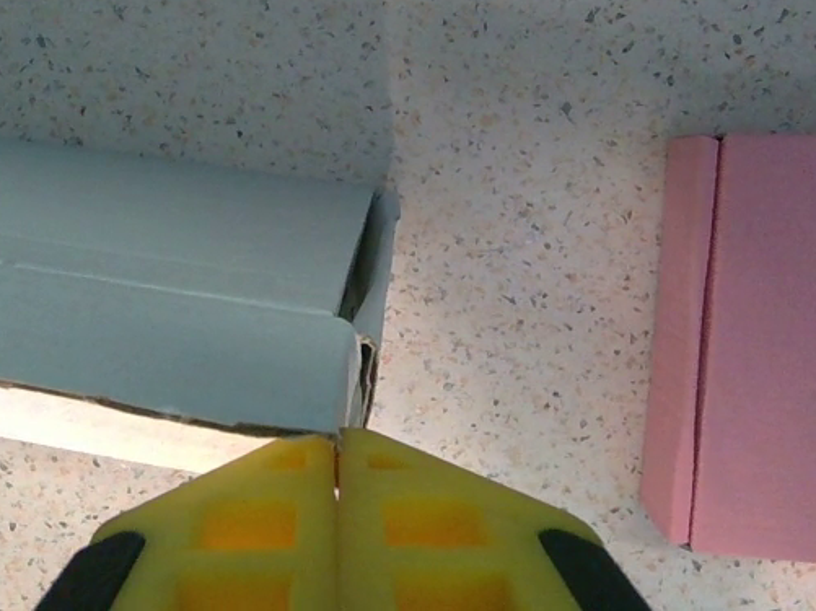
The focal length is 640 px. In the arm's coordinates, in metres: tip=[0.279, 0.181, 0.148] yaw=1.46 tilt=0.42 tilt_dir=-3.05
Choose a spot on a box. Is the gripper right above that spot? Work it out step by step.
Box: at (745, 457)
Going straight down, the gripper lands at: (371, 302)
Offset right in the picture ≈ 0.115 m
Offset up in the picture ≈ -0.043 m
Picture right, in the arm's axes = (cos(yaw), sin(yaw)) = (cos(1.46), sin(1.46)) = (0.111, 0.994)
Picture up, in the arm's axes = (-sin(yaw), cos(yaw)) = (-0.994, 0.111)
Move = offset right × picture right + offset up × picture up = 0.115 × (0.111, 0.994) + (-0.043) × (-0.994, 0.111) = (0.056, 0.110) m
Goal = tip + move = (0.279, 0.181) + (0.056, 0.110) = (0.335, 0.291) m
Distance to move = √(0.056² + 0.110²) = 0.123 m
Lined up (within 0.02 m)? 0.123 ≥ 0.02, so no
